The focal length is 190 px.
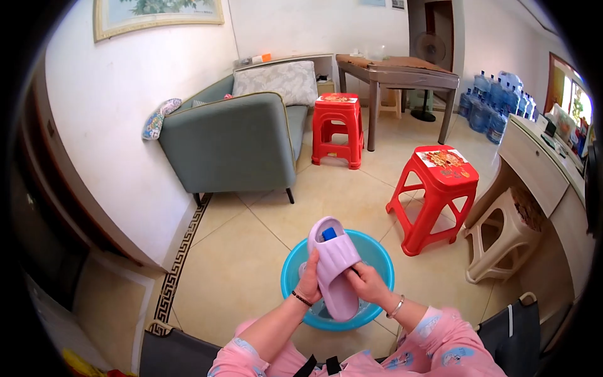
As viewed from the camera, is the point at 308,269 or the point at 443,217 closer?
the point at 308,269

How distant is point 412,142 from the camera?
1849 millimetres

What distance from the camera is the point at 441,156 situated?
0.741 metres

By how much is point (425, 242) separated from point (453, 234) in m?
0.265

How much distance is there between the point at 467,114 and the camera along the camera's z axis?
177.2cm

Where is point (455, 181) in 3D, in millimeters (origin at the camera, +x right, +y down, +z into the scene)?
(622, -35, 629)

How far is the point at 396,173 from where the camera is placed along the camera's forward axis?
56.83 inches

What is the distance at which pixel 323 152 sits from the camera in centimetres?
142.8

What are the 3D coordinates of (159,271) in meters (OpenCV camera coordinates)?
(-0.924, 0.515, 0.886)

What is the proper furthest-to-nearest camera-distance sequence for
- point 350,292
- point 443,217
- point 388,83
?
point 388,83
point 443,217
point 350,292

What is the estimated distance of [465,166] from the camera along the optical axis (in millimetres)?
674

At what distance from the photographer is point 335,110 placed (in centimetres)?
122.9

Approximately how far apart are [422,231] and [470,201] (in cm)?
30.6

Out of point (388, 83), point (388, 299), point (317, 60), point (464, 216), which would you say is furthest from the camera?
point (317, 60)

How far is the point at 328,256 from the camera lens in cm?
37.0

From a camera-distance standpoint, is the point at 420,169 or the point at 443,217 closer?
the point at 420,169

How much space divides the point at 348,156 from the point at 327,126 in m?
0.471

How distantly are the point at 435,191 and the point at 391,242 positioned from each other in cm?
40.9

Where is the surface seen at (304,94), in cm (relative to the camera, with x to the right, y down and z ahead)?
(-1.3, -84.4, 157.2)

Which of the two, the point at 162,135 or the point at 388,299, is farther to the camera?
the point at 162,135

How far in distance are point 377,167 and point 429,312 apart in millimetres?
1351

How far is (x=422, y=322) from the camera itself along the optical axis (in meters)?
0.263

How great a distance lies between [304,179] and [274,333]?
1189 mm
